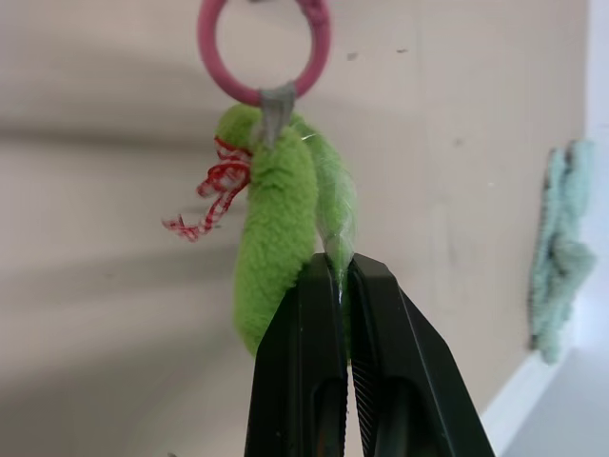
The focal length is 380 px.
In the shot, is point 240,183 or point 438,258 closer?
point 240,183

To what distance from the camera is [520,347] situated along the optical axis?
0.425 metres

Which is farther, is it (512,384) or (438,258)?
(512,384)

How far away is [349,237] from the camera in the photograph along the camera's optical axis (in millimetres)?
89

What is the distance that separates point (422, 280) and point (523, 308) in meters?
0.233

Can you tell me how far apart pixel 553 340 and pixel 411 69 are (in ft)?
1.319

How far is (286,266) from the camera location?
82mm

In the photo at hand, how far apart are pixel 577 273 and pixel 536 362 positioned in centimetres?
14.1

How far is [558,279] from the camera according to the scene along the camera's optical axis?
404mm

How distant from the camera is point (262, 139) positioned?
0.279ft

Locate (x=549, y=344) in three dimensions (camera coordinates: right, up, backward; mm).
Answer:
(303, -141, -449)

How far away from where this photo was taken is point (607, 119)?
1.614 ft

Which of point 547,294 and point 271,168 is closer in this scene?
point 271,168

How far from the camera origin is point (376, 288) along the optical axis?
0.075 m

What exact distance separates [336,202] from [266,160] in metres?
0.019

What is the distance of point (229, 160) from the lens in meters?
0.097

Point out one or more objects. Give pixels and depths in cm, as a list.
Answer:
- green plush keychain (281, 229): 8.2 cm

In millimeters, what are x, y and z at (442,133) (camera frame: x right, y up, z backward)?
(101, 66, -263)
